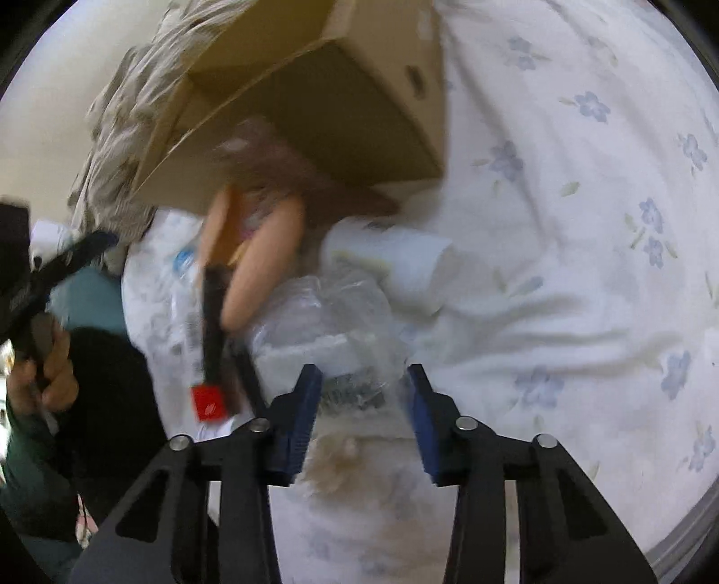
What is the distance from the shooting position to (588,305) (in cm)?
9.5

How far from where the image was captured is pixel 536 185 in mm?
113

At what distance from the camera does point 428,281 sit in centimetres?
12.8

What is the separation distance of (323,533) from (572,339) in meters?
0.21

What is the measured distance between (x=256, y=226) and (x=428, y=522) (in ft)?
0.69

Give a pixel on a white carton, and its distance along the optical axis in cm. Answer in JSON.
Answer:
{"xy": [396, 261], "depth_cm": 13.2}

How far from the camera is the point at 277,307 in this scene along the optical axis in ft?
0.50

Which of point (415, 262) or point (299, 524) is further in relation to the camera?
point (299, 524)

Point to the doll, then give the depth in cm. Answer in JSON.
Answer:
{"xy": [252, 269], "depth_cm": 15.2}

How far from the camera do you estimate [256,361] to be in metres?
0.15

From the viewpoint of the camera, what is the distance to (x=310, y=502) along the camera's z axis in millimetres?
162

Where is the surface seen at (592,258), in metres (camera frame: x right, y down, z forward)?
(0.108, -0.019, 0.095)

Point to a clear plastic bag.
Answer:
(328,315)

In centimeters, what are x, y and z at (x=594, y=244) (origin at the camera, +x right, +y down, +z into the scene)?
(11.0, -2.6, 9.5)

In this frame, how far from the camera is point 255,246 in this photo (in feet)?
0.50

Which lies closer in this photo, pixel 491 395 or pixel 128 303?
pixel 491 395

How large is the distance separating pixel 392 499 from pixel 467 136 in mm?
220

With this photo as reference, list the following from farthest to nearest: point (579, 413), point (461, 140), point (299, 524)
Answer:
1. point (299, 524)
2. point (461, 140)
3. point (579, 413)

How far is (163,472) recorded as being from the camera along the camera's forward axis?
0.05m

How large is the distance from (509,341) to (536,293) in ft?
0.09
